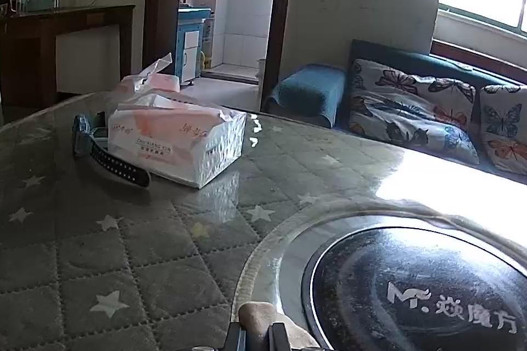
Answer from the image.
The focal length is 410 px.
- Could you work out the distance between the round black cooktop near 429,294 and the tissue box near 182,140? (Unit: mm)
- Measured point to point, the round black cooktop near 429,294 and the tissue box near 182,140 are 258 mm apart.
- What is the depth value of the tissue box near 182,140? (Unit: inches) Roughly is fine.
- The estimated depth of the tissue box near 182,140 from the camera is 15 in.
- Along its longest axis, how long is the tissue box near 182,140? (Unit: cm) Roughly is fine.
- The span of the tissue box near 182,140 along its longest direction is 14 cm.
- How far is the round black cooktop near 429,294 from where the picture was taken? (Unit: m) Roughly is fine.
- The depth of the round black cooktop near 429,294 is 0.30 m.
